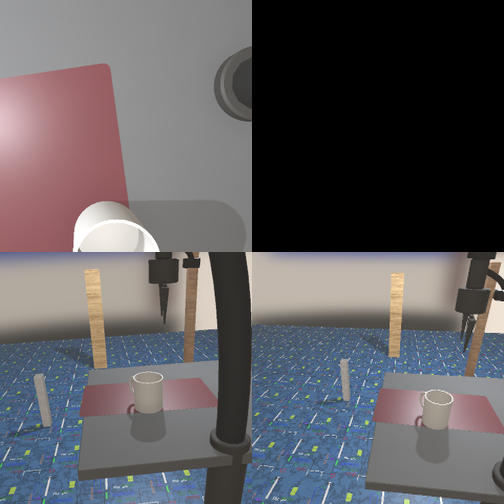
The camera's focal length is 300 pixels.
Query: Find the distance between the surface at (x=223, y=126) and the surface at (x=243, y=244).
Result: 15.5 cm
Query: camera to the surface at (x=146, y=166) distance pls
Result: 38.9 cm
Query: What distance separates the surface at (x=223, y=126) from the camera?
Result: 40.9 cm
Query: What depth does the camera see the surface at (x=214, y=150) at?
Result: 40.5 cm
Query: The surface at (x=104, y=171) is how far from the surface at (x=146, y=166)?
Result: 5.5 cm
